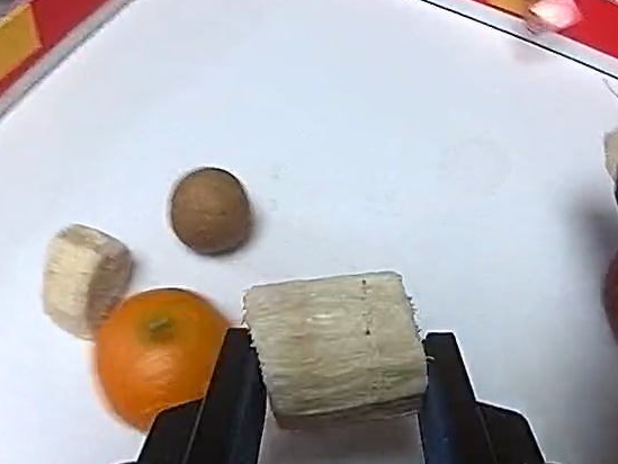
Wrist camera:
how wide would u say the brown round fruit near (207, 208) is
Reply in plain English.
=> Roughly 2.0 centimetres.
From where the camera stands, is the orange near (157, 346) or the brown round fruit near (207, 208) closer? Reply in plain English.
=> The orange, I think.
